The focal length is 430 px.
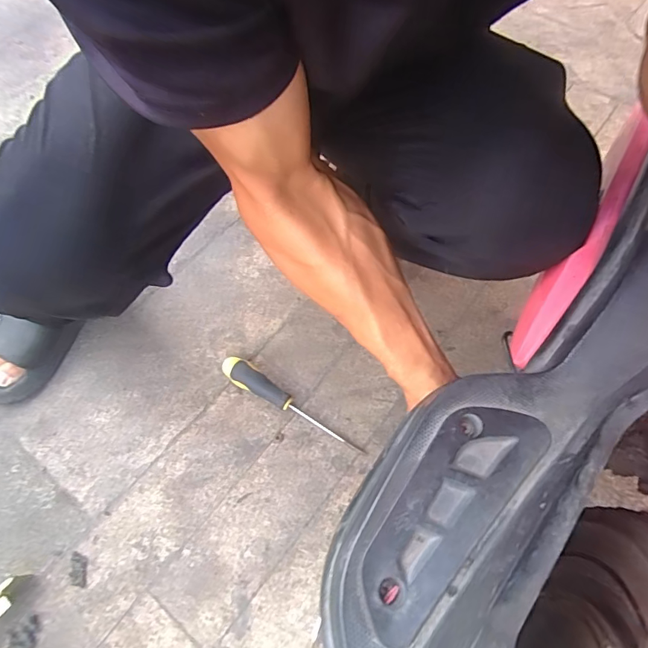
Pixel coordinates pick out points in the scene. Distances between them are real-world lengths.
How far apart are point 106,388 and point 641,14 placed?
4.577 ft

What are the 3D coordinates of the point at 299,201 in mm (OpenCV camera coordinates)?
(-18, -91, 324)

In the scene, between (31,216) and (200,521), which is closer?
(31,216)

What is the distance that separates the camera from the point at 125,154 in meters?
0.296

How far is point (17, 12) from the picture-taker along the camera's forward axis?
1.068 m

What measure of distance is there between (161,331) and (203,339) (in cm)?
6.6

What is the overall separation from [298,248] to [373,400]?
325 mm

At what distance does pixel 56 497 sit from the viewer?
21.10 inches

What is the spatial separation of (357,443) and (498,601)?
39.1 centimetres

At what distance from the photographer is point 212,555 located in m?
0.511

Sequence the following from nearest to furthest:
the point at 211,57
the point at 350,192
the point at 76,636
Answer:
the point at 211,57
the point at 350,192
the point at 76,636

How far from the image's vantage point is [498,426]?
24.6 centimetres

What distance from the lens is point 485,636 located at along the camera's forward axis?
177mm

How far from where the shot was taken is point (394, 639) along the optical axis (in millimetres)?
201

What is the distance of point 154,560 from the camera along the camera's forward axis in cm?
50.8

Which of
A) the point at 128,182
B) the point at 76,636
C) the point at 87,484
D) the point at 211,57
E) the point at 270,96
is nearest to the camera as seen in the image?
the point at 211,57

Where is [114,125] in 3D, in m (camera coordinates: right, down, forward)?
(-0.143, -0.135, 0.296)

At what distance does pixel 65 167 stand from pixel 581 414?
35.1 centimetres

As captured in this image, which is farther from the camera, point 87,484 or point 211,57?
point 87,484

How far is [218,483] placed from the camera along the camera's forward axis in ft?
1.805

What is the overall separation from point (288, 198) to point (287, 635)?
461mm

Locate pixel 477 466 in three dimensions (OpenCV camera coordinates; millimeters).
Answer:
(85, 79, 240)
